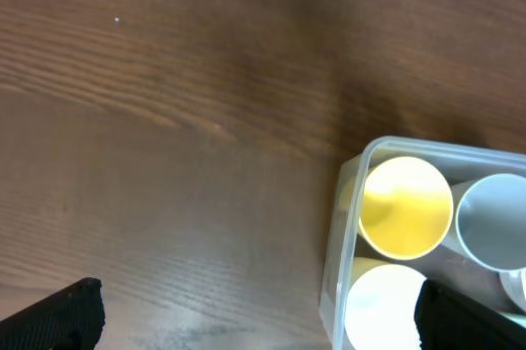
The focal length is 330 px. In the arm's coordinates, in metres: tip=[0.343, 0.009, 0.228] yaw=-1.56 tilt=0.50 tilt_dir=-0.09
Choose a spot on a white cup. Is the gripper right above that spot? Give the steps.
White cup: at (503, 227)
Going straight down, the gripper lands at: (241, 224)
Offset right in the image ≈ 0.227 m
Offset up in the image ≈ 0.006 m
Image right, in the arm's axes = (cos(yaw), sin(yaw)) = (cos(-1.56), sin(-1.56)) = (0.011, -1.000)
Image up, in the arm's axes = (-sin(yaw), cos(yaw)) = (1.000, 0.011)
Move = offset right × image right + offset up × image up = 0.227 × (0.011, -1.000) + 0.006 × (1.000, 0.011) = (0.008, -0.227) m
Target = tip + move = (0.343, 0.009) + (0.008, -0.227) = (0.351, -0.218) m
Length of the move = √(0.008² + (-0.227)²) = 0.227 m
Lined up (within 0.02 m)? 0.227 ≥ 0.02, so no
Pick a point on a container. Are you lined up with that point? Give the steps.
Container: at (465, 163)
Going straight down, the gripper lands at: (241, 224)
Offset right in the image ≈ 0.176 m
Offset up in the image ≈ 0.057 m
Image right, in the arm's axes = (cos(yaw), sin(yaw)) = (cos(-1.56), sin(-1.56)) = (0.011, -1.000)
Image up, in the arm's axes = (-sin(yaw), cos(yaw)) = (1.000, 0.011)
Move = offset right × image right + offset up × image up = 0.176 × (0.011, -1.000) + 0.057 × (1.000, 0.011) = (0.059, -0.175) m
Target = tip + move = (0.343, 0.009) + (0.059, -0.175) = (0.402, -0.166) m
Length of the move = √(0.059² + (-0.175)²) = 0.185 m
Lined up (within 0.02 m)? 0.185 ≥ 0.02, so no
